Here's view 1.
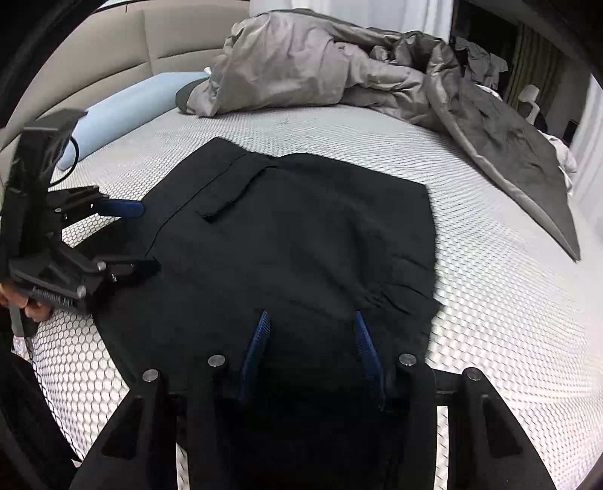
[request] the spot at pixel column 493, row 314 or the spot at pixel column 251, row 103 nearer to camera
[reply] the spot at pixel column 493, row 314
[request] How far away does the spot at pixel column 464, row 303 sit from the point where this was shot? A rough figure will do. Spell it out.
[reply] eighteen centimetres
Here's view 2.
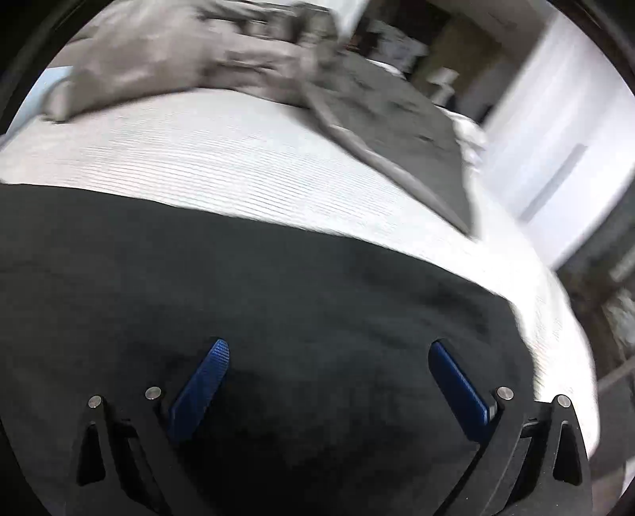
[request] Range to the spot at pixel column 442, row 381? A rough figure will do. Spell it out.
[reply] nine centimetres
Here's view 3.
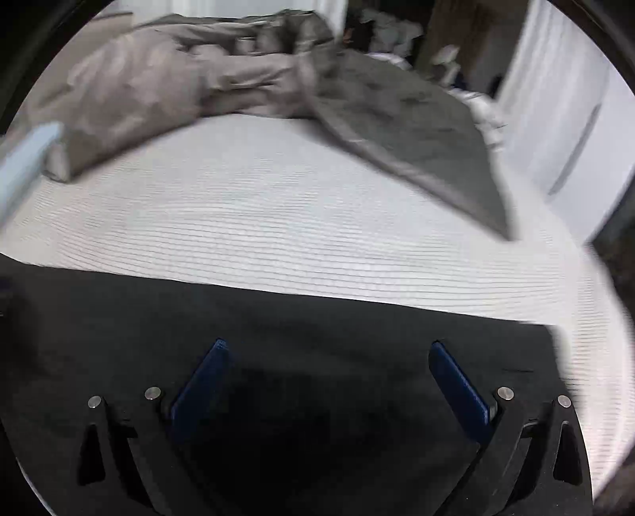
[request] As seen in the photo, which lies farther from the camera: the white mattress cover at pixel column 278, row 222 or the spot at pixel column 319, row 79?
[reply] the spot at pixel column 319, row 79
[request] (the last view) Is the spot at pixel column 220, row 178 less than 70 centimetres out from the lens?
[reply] yes
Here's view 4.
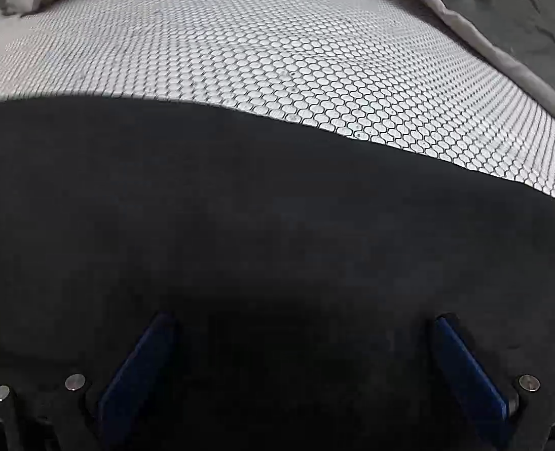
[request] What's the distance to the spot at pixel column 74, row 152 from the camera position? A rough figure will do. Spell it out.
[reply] sixteen centimetres
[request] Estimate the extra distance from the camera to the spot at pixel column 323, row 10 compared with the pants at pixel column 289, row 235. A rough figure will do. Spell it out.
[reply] seventeen centimetres
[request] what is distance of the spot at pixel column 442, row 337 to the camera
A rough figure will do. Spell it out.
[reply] nine centimetres
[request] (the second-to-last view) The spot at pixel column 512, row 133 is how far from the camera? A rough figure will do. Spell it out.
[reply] one hundred seven centimetres
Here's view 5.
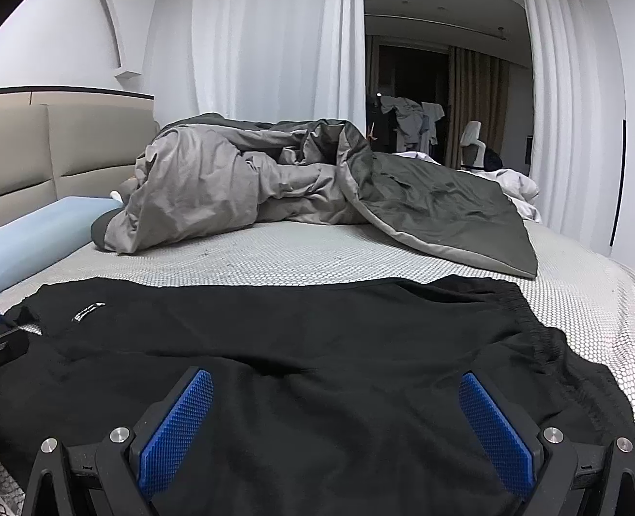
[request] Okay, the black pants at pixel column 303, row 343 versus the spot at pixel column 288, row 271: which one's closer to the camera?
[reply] the black pants at pixel column 303, row 343
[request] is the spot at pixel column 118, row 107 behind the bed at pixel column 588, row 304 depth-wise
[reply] yes
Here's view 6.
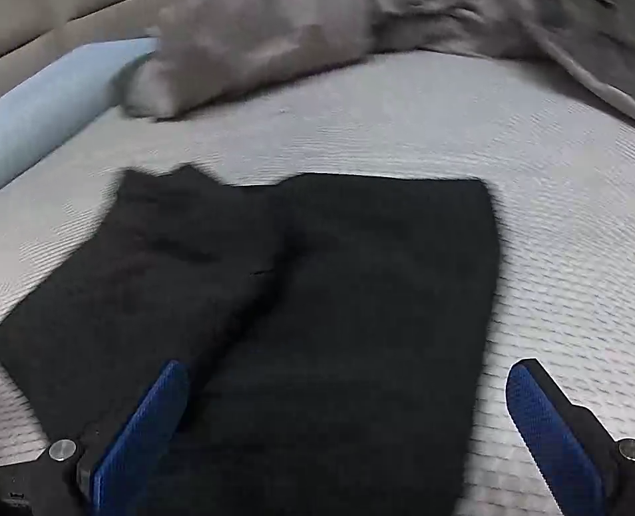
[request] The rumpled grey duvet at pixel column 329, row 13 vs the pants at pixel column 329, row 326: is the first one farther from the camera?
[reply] yes
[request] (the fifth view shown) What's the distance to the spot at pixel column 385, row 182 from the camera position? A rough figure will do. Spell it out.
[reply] eighty-five centimetres
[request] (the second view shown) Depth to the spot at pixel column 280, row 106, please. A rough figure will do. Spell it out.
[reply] fifty-three centimetres
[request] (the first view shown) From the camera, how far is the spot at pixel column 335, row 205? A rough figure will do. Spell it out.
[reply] twenty centimetres
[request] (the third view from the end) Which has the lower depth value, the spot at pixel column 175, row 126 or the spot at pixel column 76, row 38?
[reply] the spot at pixel column 175, row 126
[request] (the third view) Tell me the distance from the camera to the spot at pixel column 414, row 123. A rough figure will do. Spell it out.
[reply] forty-seven centimetres
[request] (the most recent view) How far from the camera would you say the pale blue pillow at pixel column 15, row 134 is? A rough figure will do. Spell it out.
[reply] sixty-four centimetres
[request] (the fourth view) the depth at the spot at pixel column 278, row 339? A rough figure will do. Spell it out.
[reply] eleven centimetres
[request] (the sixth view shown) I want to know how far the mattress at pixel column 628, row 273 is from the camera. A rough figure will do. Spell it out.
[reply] twenty-three centimetres
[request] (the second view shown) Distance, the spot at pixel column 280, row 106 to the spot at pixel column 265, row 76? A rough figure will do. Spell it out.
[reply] fifteen centimetres
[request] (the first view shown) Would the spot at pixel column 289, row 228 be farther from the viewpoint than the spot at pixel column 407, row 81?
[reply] no
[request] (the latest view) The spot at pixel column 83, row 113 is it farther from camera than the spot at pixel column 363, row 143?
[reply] yes
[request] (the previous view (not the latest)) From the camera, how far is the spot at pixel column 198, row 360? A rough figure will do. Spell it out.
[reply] twenty-four centimetres
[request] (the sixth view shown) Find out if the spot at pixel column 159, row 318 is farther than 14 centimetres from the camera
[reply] yes
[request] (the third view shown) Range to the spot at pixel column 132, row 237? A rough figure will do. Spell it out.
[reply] twenty-three centimetres
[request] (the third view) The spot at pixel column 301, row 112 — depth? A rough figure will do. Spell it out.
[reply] fifty-three centimetres
